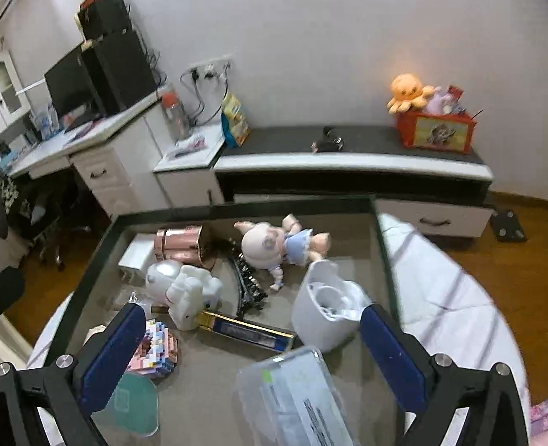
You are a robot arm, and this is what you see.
[request] How far off is pixel column 374, row 318 from whoever took this picture? I need it in centimeters. Answer in JSON.
[reply] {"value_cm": 9.8}
[request] How far off is pixel column 239, row 209 from whoever took this picture? I need it in centimeters. Answer in JSON.
[reply] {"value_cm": 24.5}
[request] How far off is the white cup at column 325, row 309 from whoever took this picture? I need it in centimeters. Answer in JSON.
[reply] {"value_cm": 16.1}
[request] How far off is the rose-gold can at column 178, row 244 from whoever took this picture? I need it in centimeters. Answer in JSON.
[reply] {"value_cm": 23.3}
[request] How far off is the gold-edged bar at column 247, row 328 from whoever took this picture? I need it in centimeters. Answer in JSON.
[reply] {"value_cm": 18.2}
[request] How far off is the pig doll at column 276, row 244 from whoever took this picture? I need it in centimeters. Answer in JSON.
[reply] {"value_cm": 21.5}
